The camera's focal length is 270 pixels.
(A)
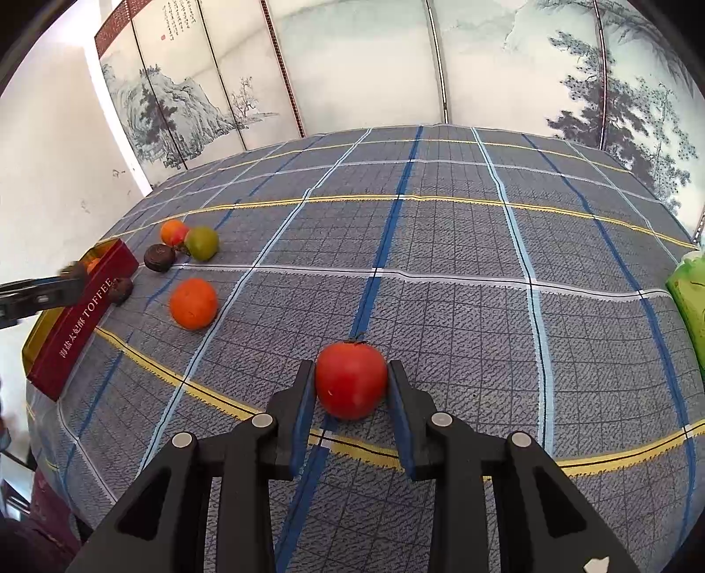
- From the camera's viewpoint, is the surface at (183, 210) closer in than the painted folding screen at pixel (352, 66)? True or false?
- True
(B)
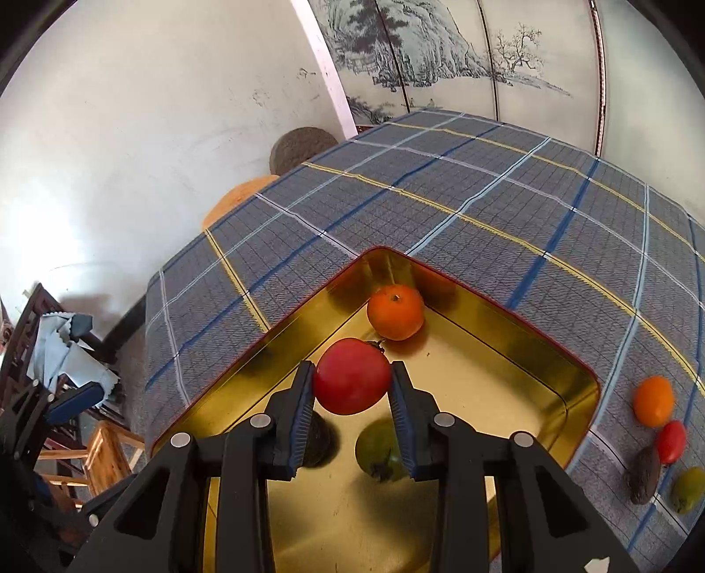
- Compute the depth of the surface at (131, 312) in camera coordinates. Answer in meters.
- 1.335 m
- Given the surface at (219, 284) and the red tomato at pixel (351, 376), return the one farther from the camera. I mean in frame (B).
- The surface at (219, 284)
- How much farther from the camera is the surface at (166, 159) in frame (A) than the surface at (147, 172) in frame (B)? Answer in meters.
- 0.221 m
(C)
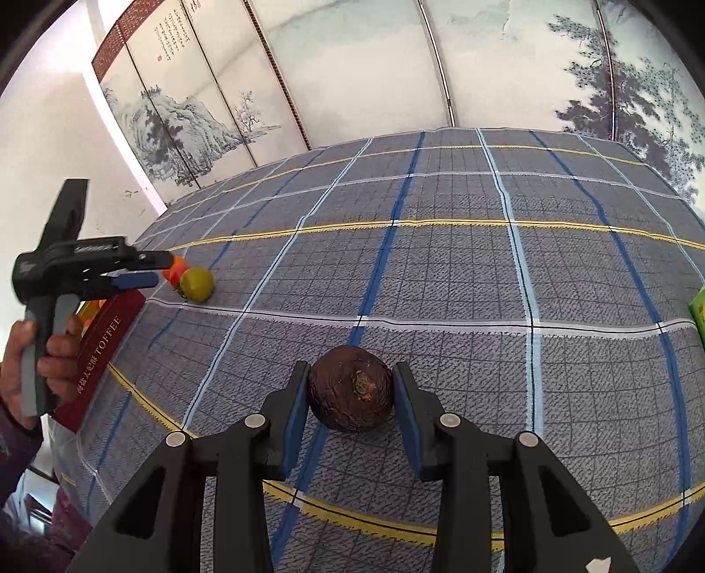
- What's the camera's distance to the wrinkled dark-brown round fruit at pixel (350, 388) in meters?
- 0.099 m
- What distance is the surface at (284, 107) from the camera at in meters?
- 0.760 m
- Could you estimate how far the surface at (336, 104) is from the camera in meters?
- 0.697 m
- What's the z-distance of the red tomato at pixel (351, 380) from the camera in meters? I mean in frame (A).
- 0.102 m
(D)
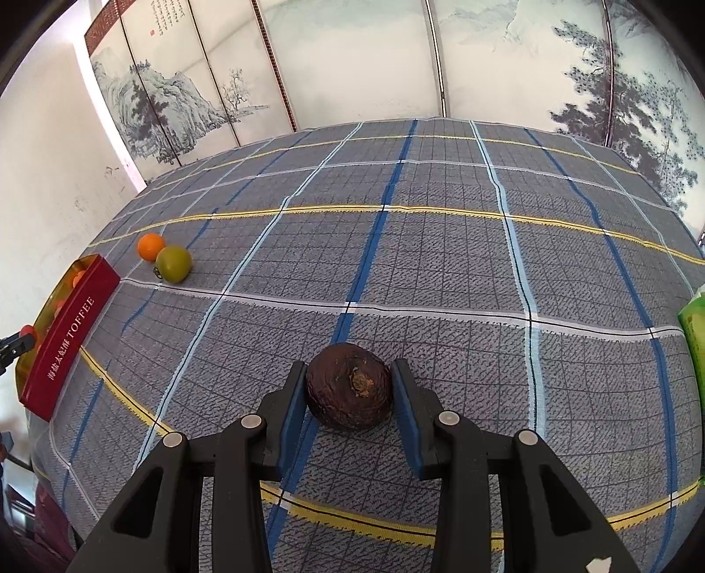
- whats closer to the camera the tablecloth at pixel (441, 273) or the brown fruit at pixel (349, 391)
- The brown fruit
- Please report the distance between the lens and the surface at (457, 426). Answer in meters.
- 0.069 m
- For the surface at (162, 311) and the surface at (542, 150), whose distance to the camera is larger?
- The surface at (542, 150)
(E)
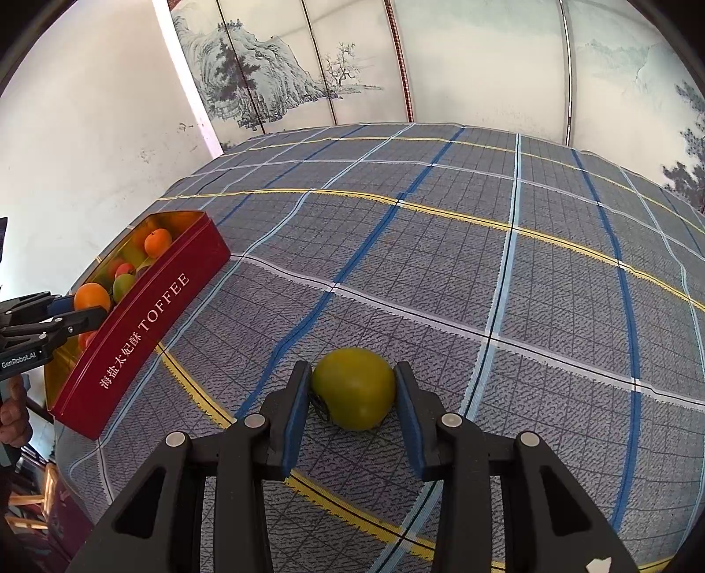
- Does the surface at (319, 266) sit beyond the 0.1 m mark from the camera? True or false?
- True
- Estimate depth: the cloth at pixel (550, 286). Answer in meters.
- 0.143 m
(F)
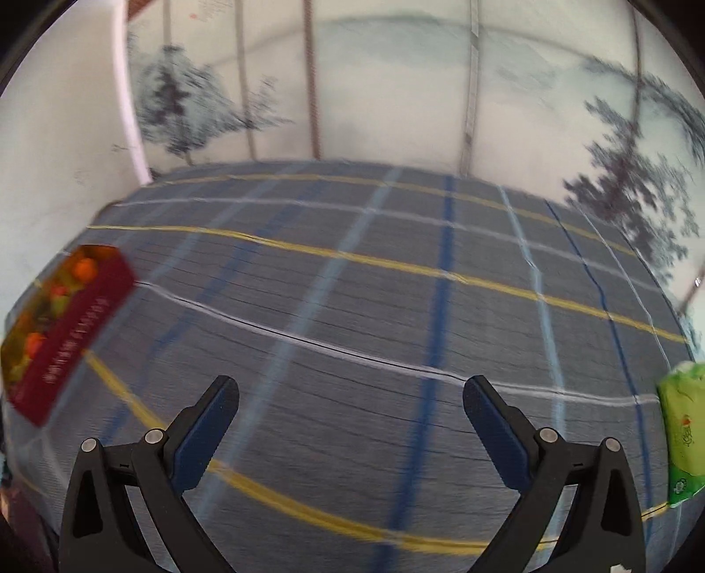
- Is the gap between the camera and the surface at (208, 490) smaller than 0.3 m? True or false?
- True
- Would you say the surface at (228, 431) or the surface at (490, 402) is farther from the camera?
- The surface at (228, 431)
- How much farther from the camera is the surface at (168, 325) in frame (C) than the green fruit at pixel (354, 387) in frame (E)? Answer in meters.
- 0.144 m
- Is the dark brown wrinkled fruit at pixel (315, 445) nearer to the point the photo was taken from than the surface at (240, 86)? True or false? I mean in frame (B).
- True
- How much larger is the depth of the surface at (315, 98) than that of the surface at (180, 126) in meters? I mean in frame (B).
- 0.330 m
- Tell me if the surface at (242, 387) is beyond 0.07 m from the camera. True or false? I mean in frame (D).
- True
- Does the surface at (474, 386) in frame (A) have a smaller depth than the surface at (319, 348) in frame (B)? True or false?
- True
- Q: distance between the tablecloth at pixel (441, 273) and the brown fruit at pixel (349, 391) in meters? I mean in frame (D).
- 0.100 m
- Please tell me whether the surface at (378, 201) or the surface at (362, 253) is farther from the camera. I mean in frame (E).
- The surface at (378, 201)
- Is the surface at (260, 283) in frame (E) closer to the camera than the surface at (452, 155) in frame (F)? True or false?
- True
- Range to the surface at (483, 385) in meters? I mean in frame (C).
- 0.118 m
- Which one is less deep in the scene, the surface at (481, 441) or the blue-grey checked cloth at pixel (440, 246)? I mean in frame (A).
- The surface at (481, 441)
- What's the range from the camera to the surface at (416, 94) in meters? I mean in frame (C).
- 0.602 m
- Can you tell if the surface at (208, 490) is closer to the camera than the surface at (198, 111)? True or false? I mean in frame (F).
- True
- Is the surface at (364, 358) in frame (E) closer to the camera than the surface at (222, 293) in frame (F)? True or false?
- True
